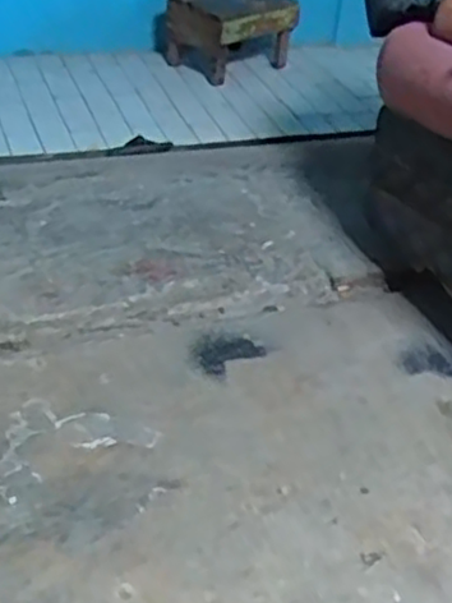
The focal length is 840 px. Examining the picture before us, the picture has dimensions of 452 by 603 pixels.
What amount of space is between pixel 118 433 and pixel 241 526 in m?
0.341

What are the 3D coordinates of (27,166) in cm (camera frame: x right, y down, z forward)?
(-62.0, -42.0, 258.8)

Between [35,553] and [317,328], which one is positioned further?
[317,328]

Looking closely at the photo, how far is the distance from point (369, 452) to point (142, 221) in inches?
39.57

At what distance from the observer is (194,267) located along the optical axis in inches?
90.56

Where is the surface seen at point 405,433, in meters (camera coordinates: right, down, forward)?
(0.382, 0.282, 1.817)

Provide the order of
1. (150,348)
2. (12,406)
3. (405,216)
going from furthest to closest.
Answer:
1. (405,216)
2. (150,348)
3. (12,406)

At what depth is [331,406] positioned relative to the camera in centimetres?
186.6

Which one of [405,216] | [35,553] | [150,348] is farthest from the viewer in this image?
[405,216]

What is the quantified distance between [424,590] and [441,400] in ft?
1.755

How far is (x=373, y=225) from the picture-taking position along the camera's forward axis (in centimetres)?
230.7

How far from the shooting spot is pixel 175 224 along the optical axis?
243.4 cm

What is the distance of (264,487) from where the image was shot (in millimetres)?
1645

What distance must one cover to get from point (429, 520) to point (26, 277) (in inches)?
44.93

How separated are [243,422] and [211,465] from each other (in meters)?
0.169

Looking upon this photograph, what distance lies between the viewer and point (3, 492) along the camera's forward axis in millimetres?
1563

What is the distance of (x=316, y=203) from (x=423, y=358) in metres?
0.743

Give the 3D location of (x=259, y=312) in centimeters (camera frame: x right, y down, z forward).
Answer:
(8.6, 2.8, 215.9)

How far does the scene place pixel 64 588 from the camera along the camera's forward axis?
1410mm

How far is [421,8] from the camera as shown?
6.706 ft

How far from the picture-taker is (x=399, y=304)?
7.316 ft

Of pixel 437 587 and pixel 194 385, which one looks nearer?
pixel 437 587

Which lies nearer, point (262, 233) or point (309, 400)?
point (309, 400)
